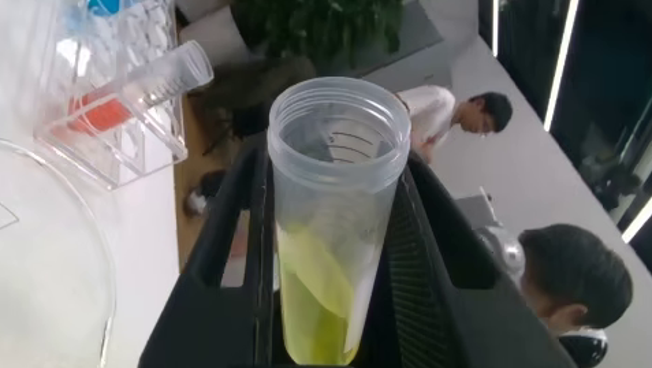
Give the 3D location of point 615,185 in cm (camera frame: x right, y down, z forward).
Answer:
(273.4, 1.0, 438.6)

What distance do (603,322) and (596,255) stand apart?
12.2cm

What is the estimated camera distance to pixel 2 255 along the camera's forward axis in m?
0.148

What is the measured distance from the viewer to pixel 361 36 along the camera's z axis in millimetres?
3062

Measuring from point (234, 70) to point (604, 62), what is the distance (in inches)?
130.42

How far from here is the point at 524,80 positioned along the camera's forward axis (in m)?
5.235

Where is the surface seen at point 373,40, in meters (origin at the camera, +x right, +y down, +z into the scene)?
(0.334, -1.018, 3.158)

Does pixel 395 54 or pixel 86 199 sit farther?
pixel 395 54

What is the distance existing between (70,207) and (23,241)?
20 mm

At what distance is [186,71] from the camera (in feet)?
0.968

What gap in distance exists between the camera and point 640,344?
257.5 cm

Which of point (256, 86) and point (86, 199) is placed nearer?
point (86, 199)

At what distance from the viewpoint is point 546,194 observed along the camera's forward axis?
3158 millimetres

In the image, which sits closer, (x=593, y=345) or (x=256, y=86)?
(x=593, y=345)

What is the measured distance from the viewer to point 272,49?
2901 mm

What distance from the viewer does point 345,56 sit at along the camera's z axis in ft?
10.273

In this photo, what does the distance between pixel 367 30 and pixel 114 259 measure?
2972mm

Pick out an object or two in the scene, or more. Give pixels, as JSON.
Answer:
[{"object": "yellow-green liquid", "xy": [317, 293]}]
